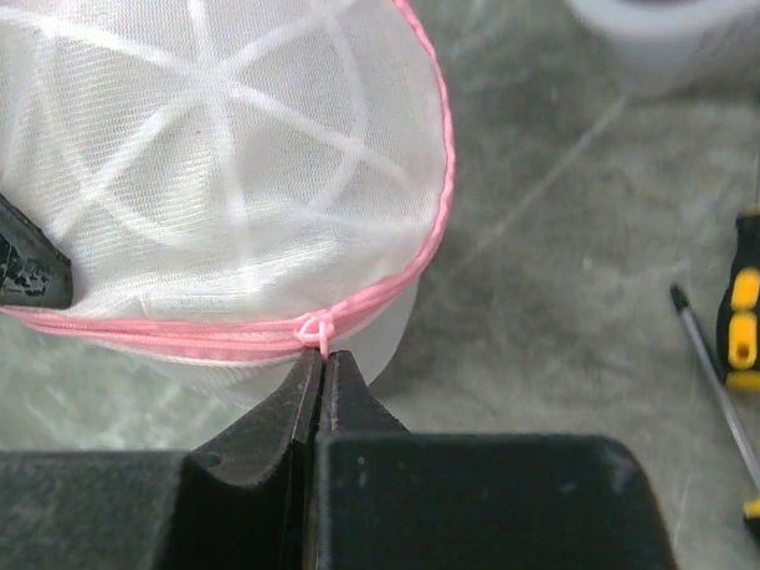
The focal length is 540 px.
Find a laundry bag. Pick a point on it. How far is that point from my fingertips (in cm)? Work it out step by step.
Where the fingertips would meet: at (329, 363), depth ≈ 14.9 cm
Laundry bag: at (214, 135), depth ≈ 14.3 cm
Forward = object depth - fingertip depth = 14.3 - 14.9 = -0.6 cm
Right of the fingertips ≈ -3.0 cm
Down from the fingertips ≈ -6.1 cm
Distance = √(forward² + right² + down²) = √((-0.6)² + (-3.0)² + (-6.1)²) = 6.8 cm
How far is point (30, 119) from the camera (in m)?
0.14
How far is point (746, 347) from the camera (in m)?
0.23
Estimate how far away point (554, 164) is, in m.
0.30
